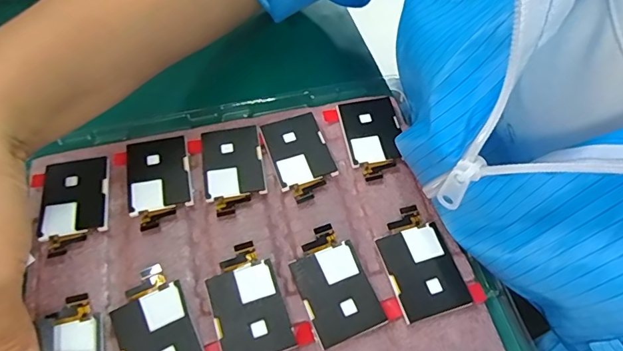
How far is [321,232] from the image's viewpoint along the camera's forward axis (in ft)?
0.81

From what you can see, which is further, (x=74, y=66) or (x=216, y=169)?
(x=216, y=169)

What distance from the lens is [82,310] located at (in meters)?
0.22

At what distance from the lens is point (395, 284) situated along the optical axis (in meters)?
0.23

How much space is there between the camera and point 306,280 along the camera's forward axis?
0.766ft

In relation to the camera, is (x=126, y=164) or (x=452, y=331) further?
(x=126, y=164)

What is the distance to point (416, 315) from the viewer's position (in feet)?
0.73

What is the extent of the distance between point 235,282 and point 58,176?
0.12 metres

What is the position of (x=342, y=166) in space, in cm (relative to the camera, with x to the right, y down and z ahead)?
(1.9, -0.6, 27.7)

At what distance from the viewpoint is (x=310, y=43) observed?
1.141ft

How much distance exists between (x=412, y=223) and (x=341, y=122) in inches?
3.12

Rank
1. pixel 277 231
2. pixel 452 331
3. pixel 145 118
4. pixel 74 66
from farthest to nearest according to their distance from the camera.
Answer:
pixel 145 118
pixel 277 231
pixel 452 331
pixel 74 66

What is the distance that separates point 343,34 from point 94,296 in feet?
0.83

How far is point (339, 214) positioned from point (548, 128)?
0.381 ft

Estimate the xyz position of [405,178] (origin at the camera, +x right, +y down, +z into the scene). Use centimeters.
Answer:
(5.6, 0.2, 26.8)

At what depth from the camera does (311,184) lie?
26.5 cm

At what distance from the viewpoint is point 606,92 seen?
170 mm

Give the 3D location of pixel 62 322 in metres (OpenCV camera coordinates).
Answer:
(-0.119, 0.071, 0.218)

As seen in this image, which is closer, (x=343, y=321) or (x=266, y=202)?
(x=343, y=321)

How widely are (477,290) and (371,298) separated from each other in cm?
5.6

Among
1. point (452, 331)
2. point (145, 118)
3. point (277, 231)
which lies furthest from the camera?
point (145, 118)

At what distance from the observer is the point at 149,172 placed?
265mm

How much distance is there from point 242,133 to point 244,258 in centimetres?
8.2
